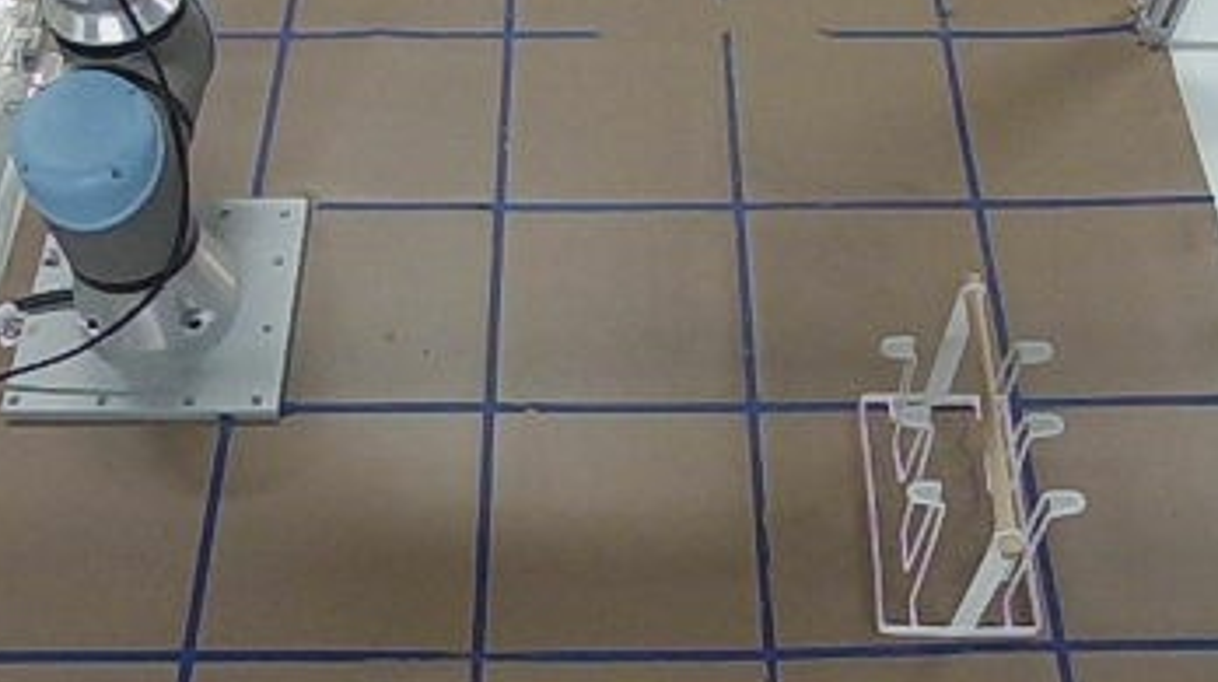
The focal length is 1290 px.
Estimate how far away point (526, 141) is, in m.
1.346
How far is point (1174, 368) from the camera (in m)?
1.194
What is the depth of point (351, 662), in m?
1.059
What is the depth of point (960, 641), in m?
1.062
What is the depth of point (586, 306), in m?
1.240
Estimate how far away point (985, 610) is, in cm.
106.5
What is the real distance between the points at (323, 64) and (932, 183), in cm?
65.9
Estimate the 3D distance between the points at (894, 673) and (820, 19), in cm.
76.6
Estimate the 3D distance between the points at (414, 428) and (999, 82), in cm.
73.4
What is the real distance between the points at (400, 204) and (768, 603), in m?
0.556
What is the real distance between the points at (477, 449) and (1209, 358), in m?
0.681
